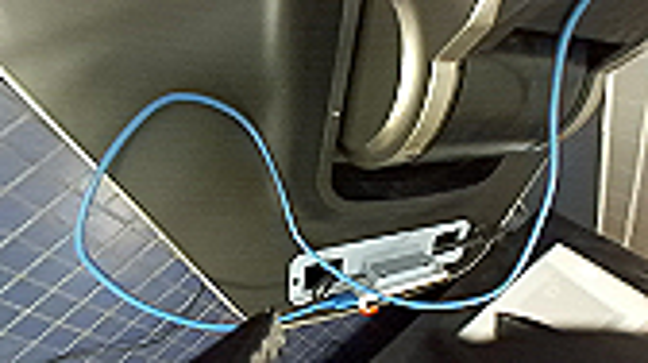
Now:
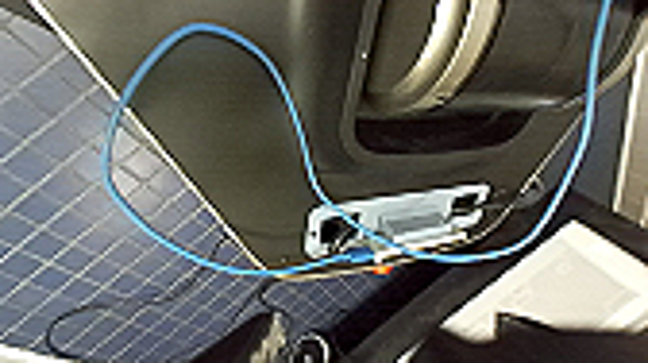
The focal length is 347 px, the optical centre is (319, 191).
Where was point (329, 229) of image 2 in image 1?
[314, 275]
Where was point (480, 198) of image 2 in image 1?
[460, 235]
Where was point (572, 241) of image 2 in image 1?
[559, 264]
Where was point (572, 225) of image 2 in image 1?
[557, 248]
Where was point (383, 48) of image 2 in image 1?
[354, 108]
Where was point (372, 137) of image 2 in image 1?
[349, 187]
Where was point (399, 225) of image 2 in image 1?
[381, 268]
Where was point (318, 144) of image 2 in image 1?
[297, 197]
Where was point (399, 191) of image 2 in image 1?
[379, 233]
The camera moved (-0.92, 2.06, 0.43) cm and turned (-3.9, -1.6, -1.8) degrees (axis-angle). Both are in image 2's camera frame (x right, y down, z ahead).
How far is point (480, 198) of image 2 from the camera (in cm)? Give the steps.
Match in image 1: (460, 235)
Lens distortion: small
Corrected for the turn = (460, 235) rotated by (3.9, 1.6, 1.8) degrees = (469, 216)
Parallax in y = 216 - 198 = 18 px
Pixels from centre = 216 - 191 = 25 px
Depth = (focal length · move down - pixels from centre · move ahead) / parallax = (347 · 2.06 - 25 · 0.43) / 18 = (714.82 - 10.75) / 18 = 704.07 / 18 = 39.1 cm
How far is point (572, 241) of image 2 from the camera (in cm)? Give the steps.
Match in image 1: (559, 264)
Lens distortion: small
Corrected for the turn = (559, 264) rotated by (3.9, 1.6, 1.8) degrees = (568, 249)
Parallax in y = 249 - 241 = 8 px, too small to triangulate
Estimated depth ≈ 79.3 cm
